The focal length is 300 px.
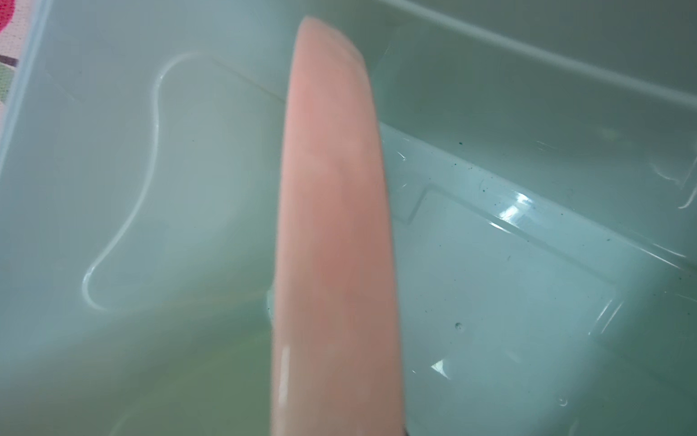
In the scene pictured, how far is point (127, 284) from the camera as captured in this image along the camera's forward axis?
179 millimetres

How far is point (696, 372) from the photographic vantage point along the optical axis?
0.561ft

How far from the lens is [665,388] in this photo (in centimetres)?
17.6

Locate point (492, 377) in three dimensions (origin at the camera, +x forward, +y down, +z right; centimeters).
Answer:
(21.3, 10.3, 10.0)

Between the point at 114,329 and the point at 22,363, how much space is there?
39 millimetres

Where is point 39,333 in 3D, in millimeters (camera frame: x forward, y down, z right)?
(150, 54, -156)

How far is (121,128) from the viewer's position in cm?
14.9

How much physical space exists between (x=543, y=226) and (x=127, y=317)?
27.1 cm

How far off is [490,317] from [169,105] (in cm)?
23.7

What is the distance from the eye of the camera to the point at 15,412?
0.14m

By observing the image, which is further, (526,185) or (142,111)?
(526,185)

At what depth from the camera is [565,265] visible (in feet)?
0.65

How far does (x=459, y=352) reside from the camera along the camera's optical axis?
0.730ft

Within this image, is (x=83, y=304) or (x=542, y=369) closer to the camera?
(x=83, y=304)

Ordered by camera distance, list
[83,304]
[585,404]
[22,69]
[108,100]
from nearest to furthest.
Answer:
1. [22,69]
2. [108,100]
3. [83,304]
4. [585,404]

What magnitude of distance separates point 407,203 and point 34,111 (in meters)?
0.22

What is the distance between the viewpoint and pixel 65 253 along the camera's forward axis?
15.5 cm

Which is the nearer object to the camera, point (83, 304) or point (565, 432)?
point (83, 304)

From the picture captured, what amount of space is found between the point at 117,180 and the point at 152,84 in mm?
51

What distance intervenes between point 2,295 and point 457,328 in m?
0.26

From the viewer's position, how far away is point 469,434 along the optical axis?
0.22m

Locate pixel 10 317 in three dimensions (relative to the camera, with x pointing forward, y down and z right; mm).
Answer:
(141, 44, -161)

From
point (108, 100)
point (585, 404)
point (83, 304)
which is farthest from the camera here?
point (585, 404)
